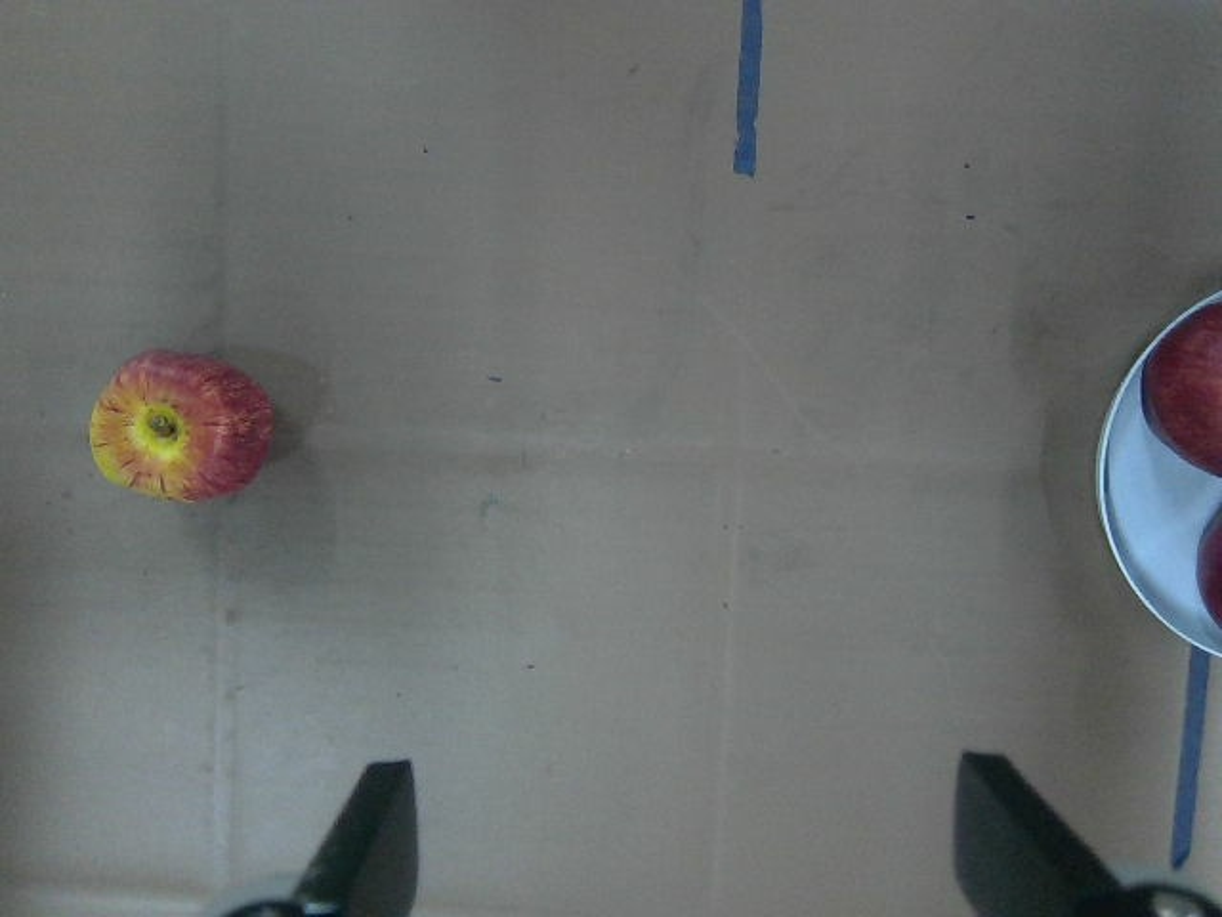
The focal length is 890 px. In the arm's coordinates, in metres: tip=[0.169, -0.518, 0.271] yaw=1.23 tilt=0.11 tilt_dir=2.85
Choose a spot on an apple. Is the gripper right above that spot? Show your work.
Apple: at (180, 425)
Where the gripper would land: (648, 580)
Gap right in the image ~ -0.196 m
Gap up in the image ~ 0.078 m
Image right, in the arm's axes = (cos(yaw), sin(yaw)) = (cos(1.23), sin(1.23)) = (0.334, 0.942)
Image up, in the arm's axes = (-sin(yaw), cos(yaw)) = (-0.942, 0.334)
Move = gap right * image right + gap up * image up = -0.196 * (0.334, 0.942) + 0.078 * (-0.942, 0.334) = (-0.139, -0.159) m
New position = tip + move = (0.169, -0.518) + (-0.139, -0.159) = (0.030, -0.677) m
Distance to move = sqrt((-0.139)**2 + (-0.159)**2) = 0.211 m
Lined up (within 0.02 m)? 0.211 >= 0.02, so no
